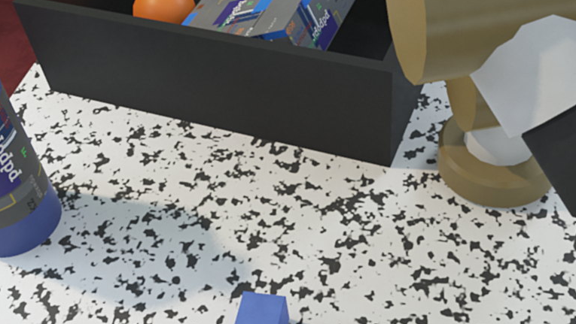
The depth of the cube at x=261, y=323 is 55 centimeters.
From where the picture was taken, the surface at x=544, y=239 is about 62 centimeters away.
How much farther the surface at x=37, y=134 is than the surface at x=27, y=271 from the camera: 12 centimeters.
The camera sees the surface at x=156, y=290 at a depth of 62 centimeters.
The surface at x=245, y=306 sits 56 centimeters from the camera.
